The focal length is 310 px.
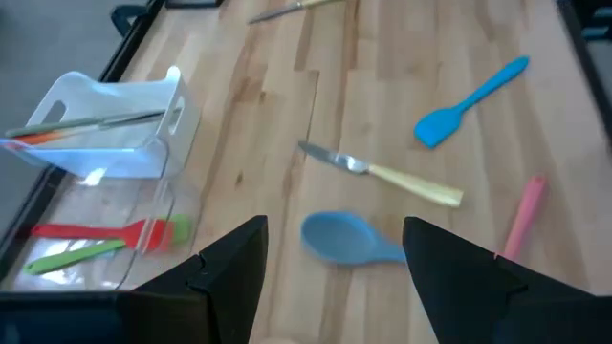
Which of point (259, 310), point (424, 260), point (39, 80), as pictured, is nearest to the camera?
point (424, 260)

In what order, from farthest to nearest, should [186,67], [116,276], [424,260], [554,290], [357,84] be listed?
[186,67], [357,84], [116,276], [424,260], [554,290]

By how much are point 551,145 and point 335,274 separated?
11.92 inches

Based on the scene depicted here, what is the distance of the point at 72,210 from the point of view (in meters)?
0.42

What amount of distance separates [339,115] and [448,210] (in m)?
0.19

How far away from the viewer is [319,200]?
0.38 metres

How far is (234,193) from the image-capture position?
40.2 cm

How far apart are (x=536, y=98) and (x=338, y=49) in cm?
29.3

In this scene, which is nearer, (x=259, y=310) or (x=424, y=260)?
(x=424, y=260)

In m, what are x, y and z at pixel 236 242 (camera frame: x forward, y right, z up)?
(0.083, -0.019, -0.018)

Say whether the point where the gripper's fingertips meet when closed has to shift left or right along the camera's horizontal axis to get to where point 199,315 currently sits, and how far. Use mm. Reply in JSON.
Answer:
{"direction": "left", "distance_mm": 30}

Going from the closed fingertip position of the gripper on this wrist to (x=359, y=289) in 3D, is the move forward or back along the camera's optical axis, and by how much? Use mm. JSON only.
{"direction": "forward", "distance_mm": 215}

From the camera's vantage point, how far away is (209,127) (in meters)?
0.46

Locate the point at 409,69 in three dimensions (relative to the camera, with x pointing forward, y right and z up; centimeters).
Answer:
(46.2, 15.1, 15.8)

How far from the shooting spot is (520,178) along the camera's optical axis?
1.168ft

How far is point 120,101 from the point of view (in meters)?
0.48

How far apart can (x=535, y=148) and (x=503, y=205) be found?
9.1 centimetres

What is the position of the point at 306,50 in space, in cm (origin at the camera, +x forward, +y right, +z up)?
(51.5, -0.4, 20.8)

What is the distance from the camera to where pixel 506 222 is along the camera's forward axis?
1.100 feet

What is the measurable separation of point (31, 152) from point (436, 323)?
19.17 inches

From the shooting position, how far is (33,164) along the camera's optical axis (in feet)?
1.41

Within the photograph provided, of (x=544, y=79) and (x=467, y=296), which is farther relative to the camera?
(x=544, y=79)

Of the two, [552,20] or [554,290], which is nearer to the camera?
[554,290]

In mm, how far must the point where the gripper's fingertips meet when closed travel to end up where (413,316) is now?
248

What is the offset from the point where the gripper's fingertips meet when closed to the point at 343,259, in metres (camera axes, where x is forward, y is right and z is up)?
(0.214, 0.027, -0.069)

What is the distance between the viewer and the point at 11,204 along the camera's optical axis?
41.2 cm

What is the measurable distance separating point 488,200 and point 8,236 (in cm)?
60.0
